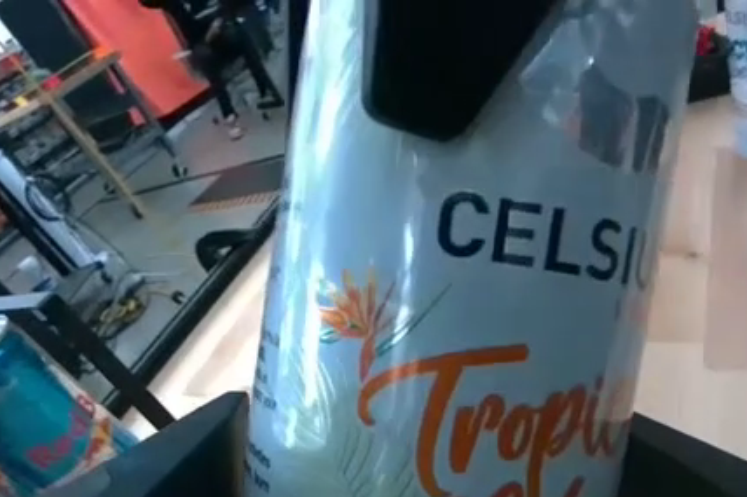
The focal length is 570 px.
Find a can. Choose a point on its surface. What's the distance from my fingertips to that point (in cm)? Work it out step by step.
Where the fingertips would meet: at (411, 417), depth ≈ 11.0 cm
Can: at (468, 332), depth ≈ 6.4 cm
Ahead = object depth − fingertip depth = 6.4 − 11.0 = -4.6 cm
Right of the fingertips ≈ 0.2 cm
Down from the fingertips ≈ -1.8 cm
Distance = √(ahead² + right² + down²) = √((-4.6)² + 0.2² + (-1.8)²) = 4.9 cm
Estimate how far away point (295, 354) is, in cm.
7.0
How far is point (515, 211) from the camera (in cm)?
6.2
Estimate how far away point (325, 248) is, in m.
0.067
